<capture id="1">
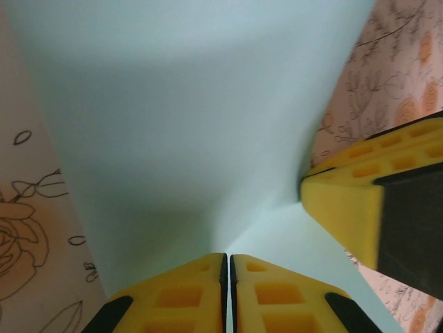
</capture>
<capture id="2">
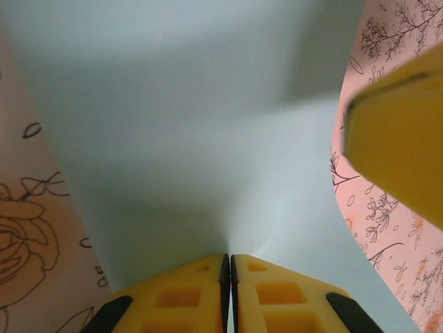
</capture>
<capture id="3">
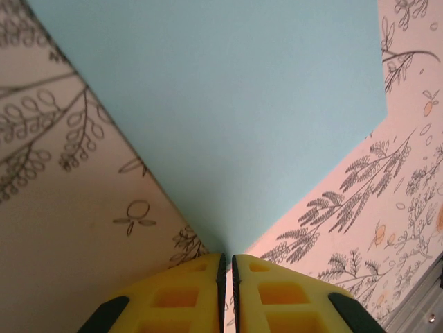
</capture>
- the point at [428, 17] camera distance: 12.0 cm
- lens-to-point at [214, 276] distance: 7.2 cm
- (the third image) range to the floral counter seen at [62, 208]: 6.2 cm
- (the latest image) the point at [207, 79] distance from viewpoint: 7.2 cm
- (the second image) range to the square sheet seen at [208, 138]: 8.3 cm
